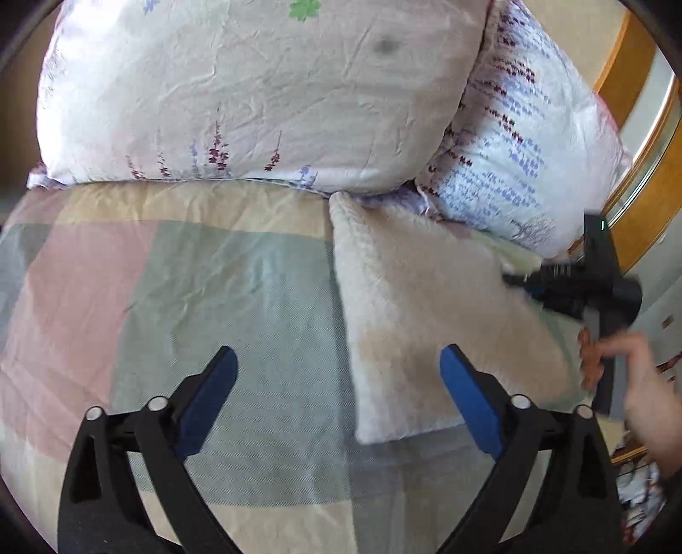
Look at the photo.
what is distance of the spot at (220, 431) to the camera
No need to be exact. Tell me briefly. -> The depth at the spot at (220, 431) is 0.13 m.
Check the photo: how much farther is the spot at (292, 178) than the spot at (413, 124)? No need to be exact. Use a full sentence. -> How much farther the spot at (292, 178) is than the spot at (413, 124) from the camera: 0.04 m.
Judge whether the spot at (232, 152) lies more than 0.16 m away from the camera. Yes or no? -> Yes.
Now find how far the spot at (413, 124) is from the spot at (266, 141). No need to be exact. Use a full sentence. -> Between the spot at (266, 141) and the spot at (413, 124), the distance is 0.15 m.
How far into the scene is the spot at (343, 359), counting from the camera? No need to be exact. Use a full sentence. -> Measured from the camera, the spot at (343, 359) is 0.19 m away.
